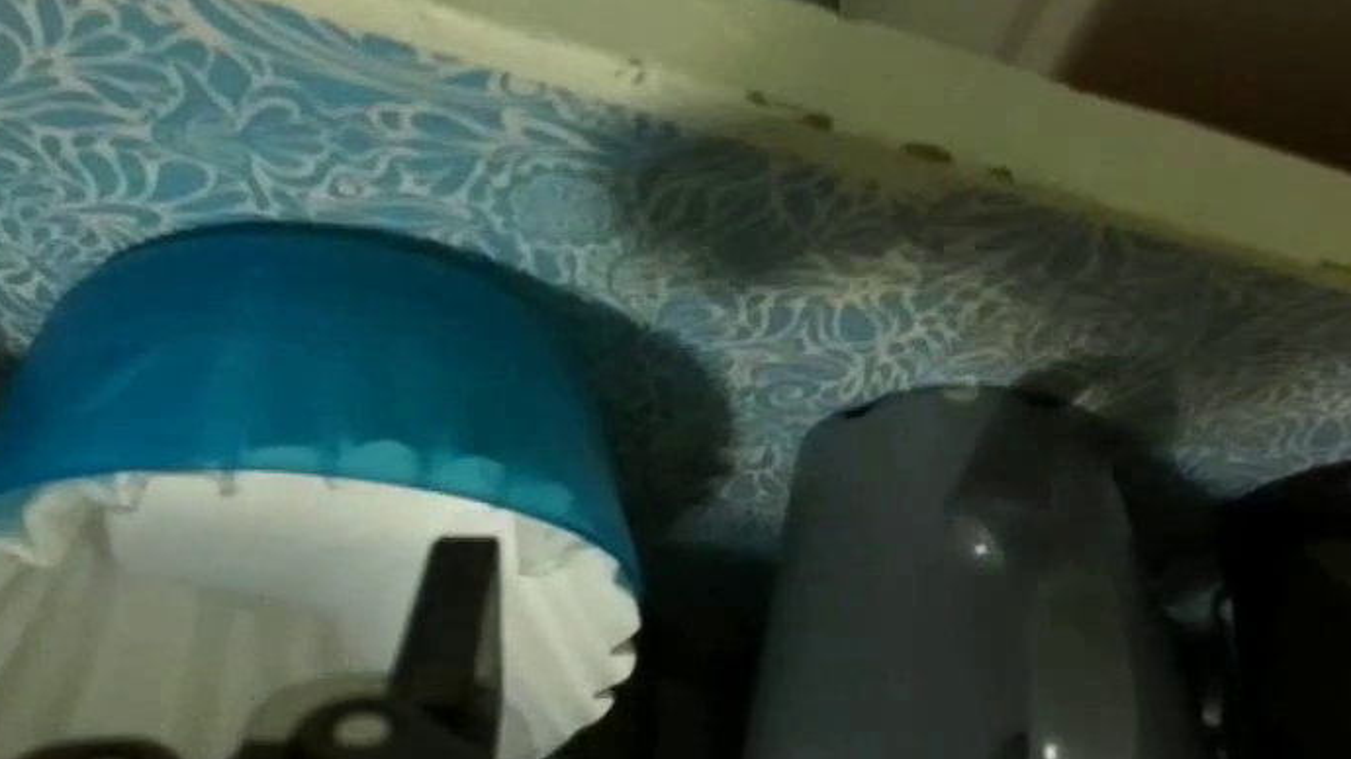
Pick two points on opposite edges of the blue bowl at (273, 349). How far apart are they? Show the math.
Actual size ≈ 9.3 cm
Edges: (23, 366), (598, 418)
Size in pixels = √((598 − 23)² + (418 − 366)²) = 577 px
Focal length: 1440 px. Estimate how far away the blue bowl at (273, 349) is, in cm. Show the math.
Depth = focal length × actual size / size in pixels = 1440 × 9.3 / 577 = 23.2 cm
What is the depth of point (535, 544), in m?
0.232
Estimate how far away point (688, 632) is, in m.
0.438
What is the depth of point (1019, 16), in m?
0.374
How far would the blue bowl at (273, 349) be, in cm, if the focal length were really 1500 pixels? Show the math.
Depth = focal length × actual size / size in pixels = 1500 × 9.3 / 577 = 24.2 cm
